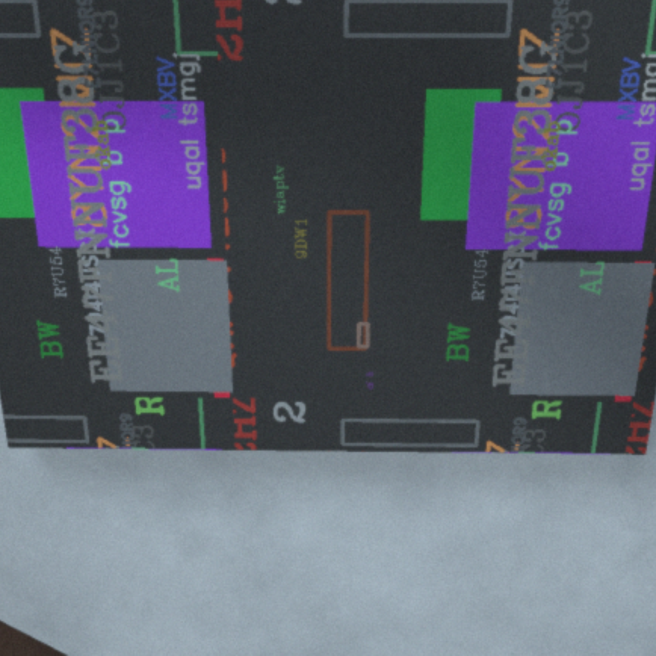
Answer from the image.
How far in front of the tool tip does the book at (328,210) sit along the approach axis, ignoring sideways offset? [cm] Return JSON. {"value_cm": 16.9}
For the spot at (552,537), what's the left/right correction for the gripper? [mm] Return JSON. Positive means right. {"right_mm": 93}
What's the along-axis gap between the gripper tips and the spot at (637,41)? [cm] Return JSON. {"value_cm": 16.8}
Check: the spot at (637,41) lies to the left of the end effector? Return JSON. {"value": false}
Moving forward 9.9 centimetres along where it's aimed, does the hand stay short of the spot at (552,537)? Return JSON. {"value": true}
